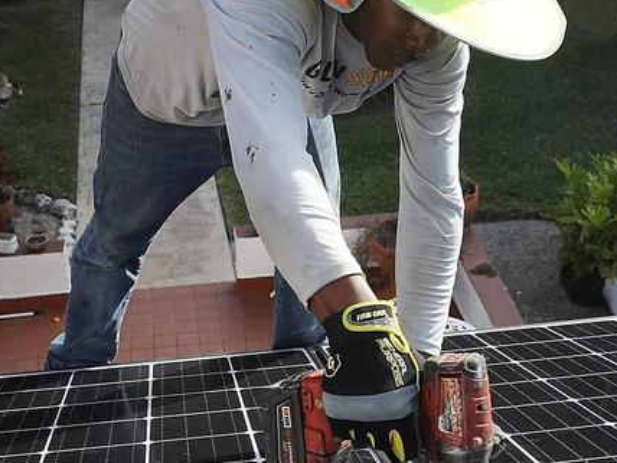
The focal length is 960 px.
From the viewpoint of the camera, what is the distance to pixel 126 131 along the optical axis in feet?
12.2

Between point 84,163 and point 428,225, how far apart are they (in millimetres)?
7200

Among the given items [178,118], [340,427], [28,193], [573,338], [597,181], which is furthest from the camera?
[28,193]

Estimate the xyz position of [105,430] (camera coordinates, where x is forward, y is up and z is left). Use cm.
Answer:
(343, -71, 72)

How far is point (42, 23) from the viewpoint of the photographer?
1414 centimetres

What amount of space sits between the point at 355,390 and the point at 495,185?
726 centimetres

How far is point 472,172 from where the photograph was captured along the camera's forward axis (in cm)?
943

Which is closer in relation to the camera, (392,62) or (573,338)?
(392,62)

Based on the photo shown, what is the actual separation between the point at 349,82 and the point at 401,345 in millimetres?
1187

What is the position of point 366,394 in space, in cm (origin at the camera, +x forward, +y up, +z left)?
(216, -36, -13)

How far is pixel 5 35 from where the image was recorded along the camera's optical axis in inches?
541

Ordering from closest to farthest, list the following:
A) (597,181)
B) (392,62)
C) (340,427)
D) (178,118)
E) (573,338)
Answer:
(340,427) → (392,62) → (178,118) → (573,338) → (597,181)

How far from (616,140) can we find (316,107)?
746cm

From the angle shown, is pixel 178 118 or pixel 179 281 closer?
pixel 178 118

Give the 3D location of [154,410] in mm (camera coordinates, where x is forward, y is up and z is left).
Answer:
(3578, -663, 570)

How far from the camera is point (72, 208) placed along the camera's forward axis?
29.0 ft

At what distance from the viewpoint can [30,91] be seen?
1178 cm

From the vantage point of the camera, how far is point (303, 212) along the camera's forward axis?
224cm

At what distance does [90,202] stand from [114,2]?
22.2 ft

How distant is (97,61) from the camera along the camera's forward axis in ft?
41.5

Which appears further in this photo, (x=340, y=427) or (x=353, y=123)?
(x=353, y=123)

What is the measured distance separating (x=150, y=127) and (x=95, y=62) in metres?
9.37

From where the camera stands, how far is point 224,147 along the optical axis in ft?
12.5
